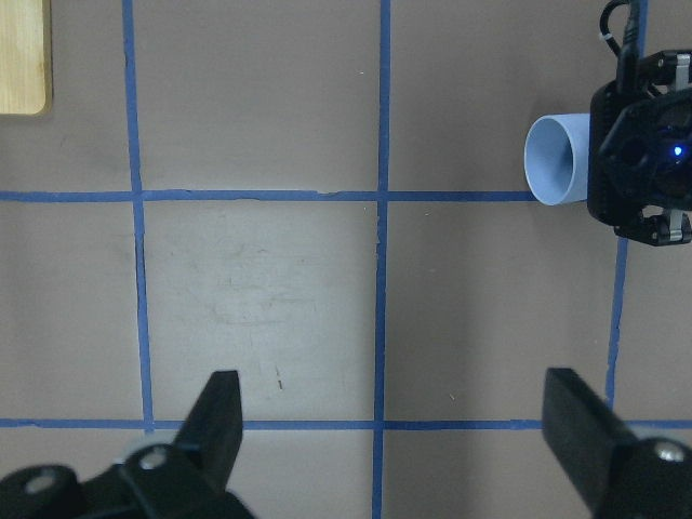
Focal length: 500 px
Prompt: Is the surface at (92, 152) nearer than 120 cm to the camera or not?
Response: Yes

Prompt: Distance from the surface at (311, 190) to the surface at (242, 186)?
Response: 6.8 cm

Prompt: What distance is there between the surface at (82, 174) and the surface at (568, 458)?
Response: 49.8 cm

Prompt: distance camera the surface at (611, 130)
Response: 30.8 cm

Prompt: I need to know if the surface at (223, 183) is closer than 80 cm to the camera.
Response: Yes

Prompt: For this image, determine the depth of the surface at (82, 174).
Response: 48.8 cm

Prompt: How far is it from the surface at (611, 130) over to the surface at (223, 183)?
Response: 33.7 cm

